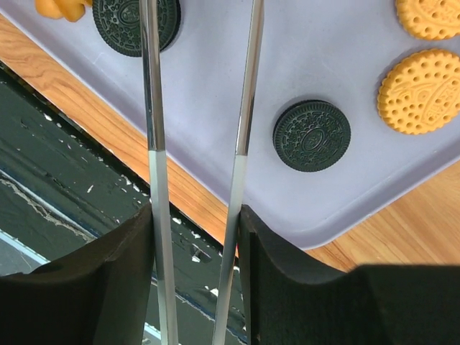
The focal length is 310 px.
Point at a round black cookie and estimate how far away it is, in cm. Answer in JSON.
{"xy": [310, 136], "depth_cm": 19.0}
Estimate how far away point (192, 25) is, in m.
0.18
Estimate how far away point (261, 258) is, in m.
0.09
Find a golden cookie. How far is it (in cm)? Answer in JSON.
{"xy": [425, 89], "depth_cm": 17.3}
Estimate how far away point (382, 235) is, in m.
0.24
